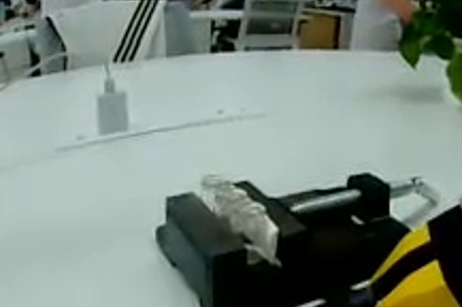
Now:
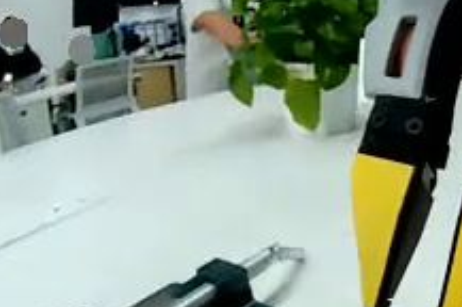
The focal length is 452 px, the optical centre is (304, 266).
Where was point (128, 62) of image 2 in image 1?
[298, 4]
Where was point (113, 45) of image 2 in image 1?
out of view
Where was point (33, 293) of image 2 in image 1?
[188, 169]
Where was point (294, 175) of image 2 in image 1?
[443, 138]
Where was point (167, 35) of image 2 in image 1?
out of view
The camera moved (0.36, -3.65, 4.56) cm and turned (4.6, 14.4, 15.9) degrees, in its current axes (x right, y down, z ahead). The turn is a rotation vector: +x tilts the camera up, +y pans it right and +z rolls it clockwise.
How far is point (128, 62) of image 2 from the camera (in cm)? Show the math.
Match in image 1: (298, 4)
Lens distortion: too large to triangulate
Estimated depth: about 287.9 cm
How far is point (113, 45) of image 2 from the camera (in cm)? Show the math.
Match in image 1: out of view, so can't triangulate
Estimated depth: about 352.2 cm
